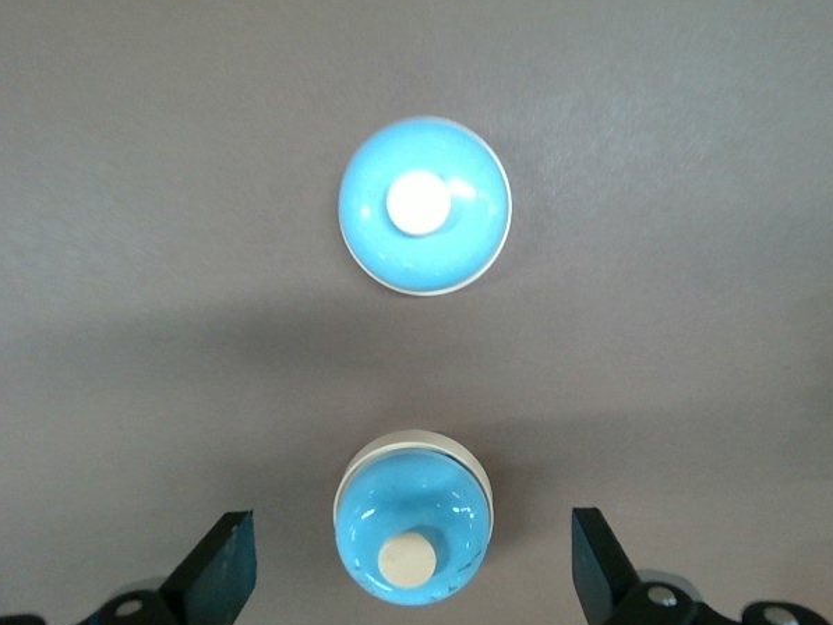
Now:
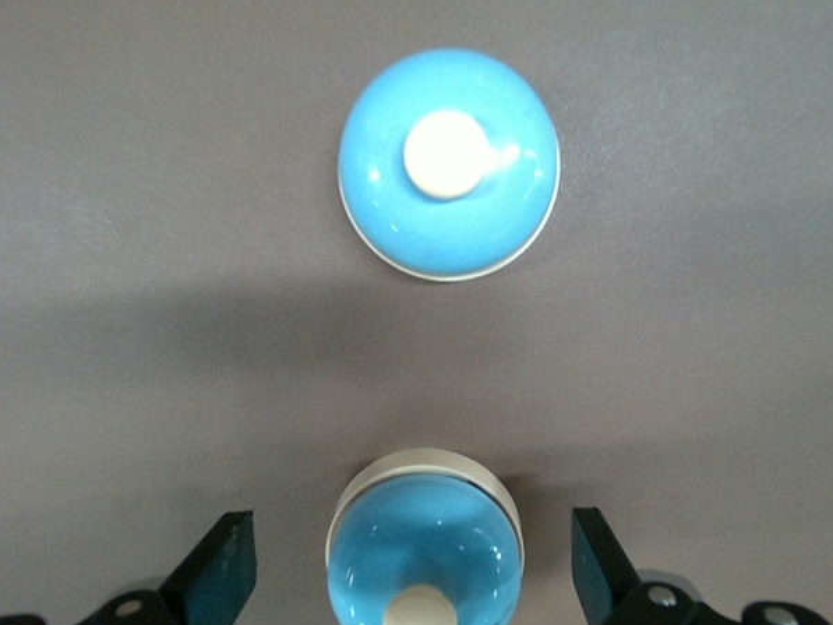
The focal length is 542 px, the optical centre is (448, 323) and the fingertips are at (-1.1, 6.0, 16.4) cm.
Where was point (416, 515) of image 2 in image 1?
[404, 482]
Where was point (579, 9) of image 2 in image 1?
[526, 79]
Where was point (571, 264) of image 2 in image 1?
[526, 279]
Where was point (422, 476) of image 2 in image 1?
[409, 451]
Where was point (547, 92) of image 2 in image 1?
[503, 144]
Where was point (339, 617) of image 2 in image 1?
[345, 562]
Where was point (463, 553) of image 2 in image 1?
[443, 511]
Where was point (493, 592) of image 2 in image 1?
[466, 542]
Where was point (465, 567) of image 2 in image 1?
[444, 522]
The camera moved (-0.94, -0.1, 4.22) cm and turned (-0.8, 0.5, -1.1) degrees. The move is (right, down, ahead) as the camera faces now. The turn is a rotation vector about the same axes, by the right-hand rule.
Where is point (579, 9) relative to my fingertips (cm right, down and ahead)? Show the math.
Match in image 1: (526, 79)
Lens distortion: small
Corrected for the turn = (526, 79) rotated by (0.8, -0.5, 1.1) degrees = (526, 72)
Disparity in y = 72 - 9 = 63 px
Pixels from centre = 72 - 323 = -251 px
Depth = (focal length * move down - pixels from centre * move ahead) / disparity = (542 * (-0.1) - (-251) * 4.22) / 63 = (-54.2 - (-1059.22)) / 63 = 1005.02 / 63 = 16.0 cm
Right of the camera = (x - centre x) * depth / focal length = (579 - 448) * 16.0 / 542 = 3.9 cm
Down from the camera = (y - centre y) * depth / focal length = (9 - 323) * 16.0 / 542 = -9.3 cm
From the fingertips = (right, down, depth) - fingertips = (3.9, -9.3, 16.0) - (-1.1, 6.0, 16.4) = (5.0, -15.3, -0.4) cm
Between the fingers? no
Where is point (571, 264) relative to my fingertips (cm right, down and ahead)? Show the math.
Match in image 1: (526, 279)
Lens distortion: small
Corrected for the turn = (526, 279) rotated by (0.8, -0.5, 1.1) degrees = (522, 273)
Disparity in x = 522 - 571 = -49 px
Pixels from centre = 522 - 448 = 74 px
Depth = (focal length * move right - pixels from centre * move ahead) / disparity = (542 * (-0.94) - 74 * 4.22) / (-49) = (-509.48 - 312.28) / (-49) = -821.76 / (-49) = 16.8 cm
Right of the camera = (x - centre x) * depth / focal length = (571 - 448) * 16.8 / 542 = 3.8 cm
Down from the camera = (y - centre y) * depth / focal length = (264 - 323) * 16.8 / 542 = -1.8 cm
From the fingertips = (right, down, depth) - fingertips = (3.8, -1.8, 16.8) - (-1.1, 6.0, 16.4) = (4.9, -7.8, 0.4) cm
Between the fingers? no
